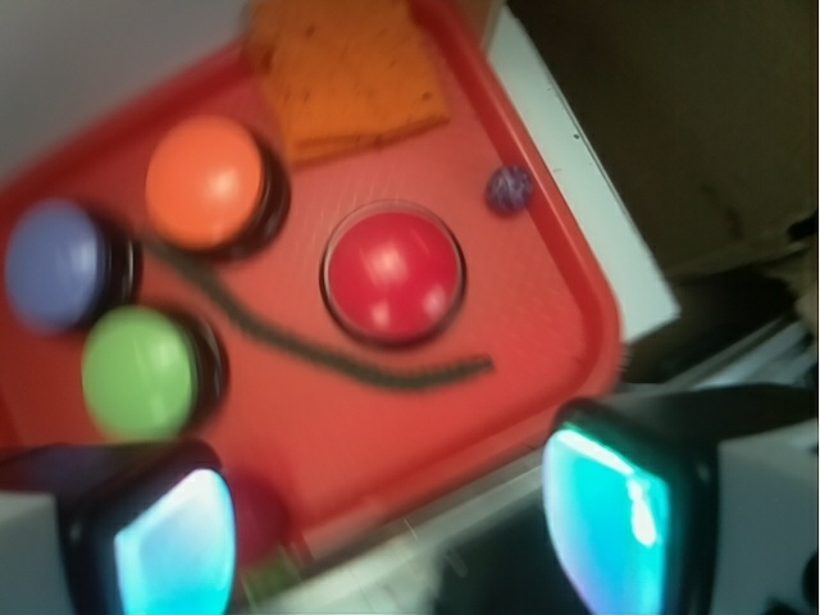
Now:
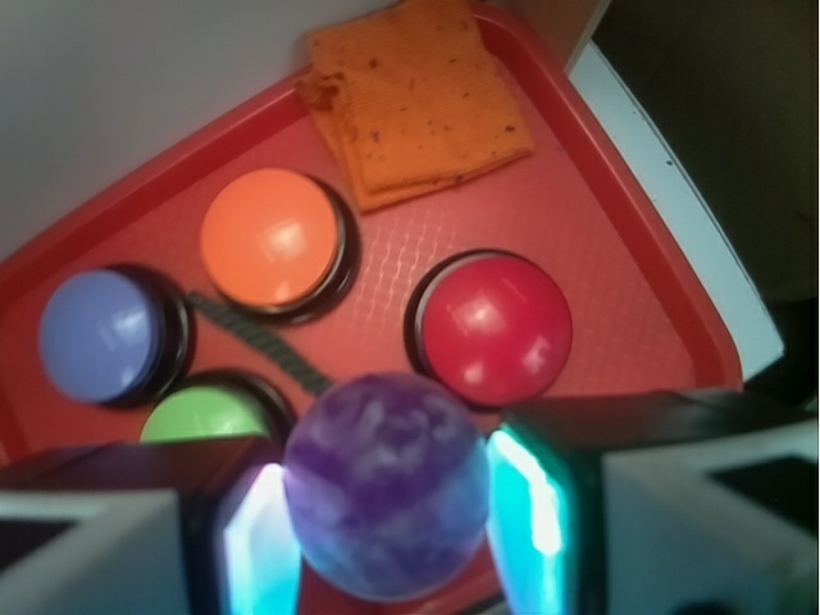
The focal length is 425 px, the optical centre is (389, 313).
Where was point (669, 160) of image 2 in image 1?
[576, 134]
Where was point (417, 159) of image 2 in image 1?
[342, 119]
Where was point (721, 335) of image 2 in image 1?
[603, 291]
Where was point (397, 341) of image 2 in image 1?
[315, 281]
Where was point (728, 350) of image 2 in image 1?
[608, 306]
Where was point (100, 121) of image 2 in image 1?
[64, 72]
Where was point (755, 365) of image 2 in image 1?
[642, 323]
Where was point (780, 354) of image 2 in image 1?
[674, 315]
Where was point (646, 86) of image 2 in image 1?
[571, 66]
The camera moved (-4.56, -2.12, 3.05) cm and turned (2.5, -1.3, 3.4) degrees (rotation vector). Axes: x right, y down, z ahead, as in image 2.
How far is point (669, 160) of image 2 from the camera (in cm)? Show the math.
In image 1: (576, 134)
Lens distortion: too large to triangulate
Depth ~ 24.2 cm
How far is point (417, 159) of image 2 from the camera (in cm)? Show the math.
In image 1: (342, 119)
Lens distortion: small
Without the rotation = (342, 119) rotated by (-2.5, 1.3, -3.4) degrees = (342, 144)
Parallax in x = 342 - 417 = -75 px
Pixels from centre = 342 - 389 = -47 px
Depth = (focal length * move right - pixels from centre * move ahead) / parallax = (425 * (-4.56) - (-47) * 3.05) / (-75) = (-1938 - (-143.35)) / (-75) = -1794.65 / (-75) = 23.9 cm
